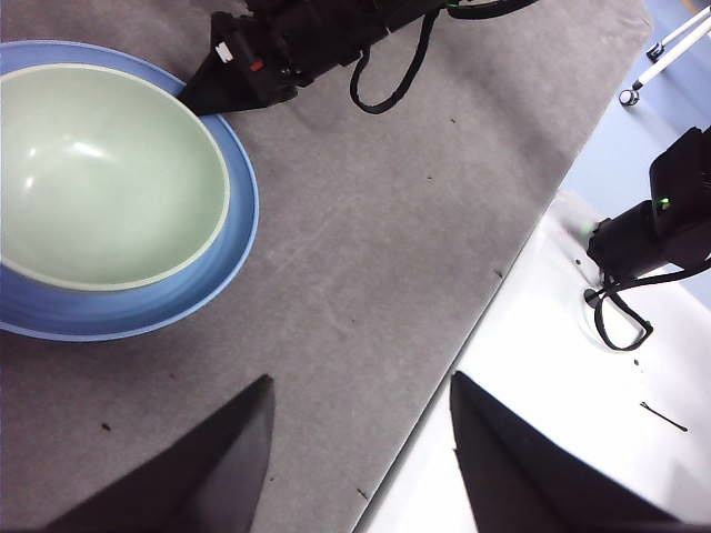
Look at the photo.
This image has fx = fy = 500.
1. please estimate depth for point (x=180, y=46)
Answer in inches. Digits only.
15.6
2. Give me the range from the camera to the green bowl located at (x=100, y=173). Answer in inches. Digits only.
12.1
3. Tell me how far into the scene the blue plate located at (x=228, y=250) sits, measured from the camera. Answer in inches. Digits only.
12.3
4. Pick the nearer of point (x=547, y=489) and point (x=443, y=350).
point (x=547, y=489)
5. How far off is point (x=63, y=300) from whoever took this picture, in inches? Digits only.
10.3
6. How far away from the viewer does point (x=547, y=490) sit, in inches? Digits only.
2.9
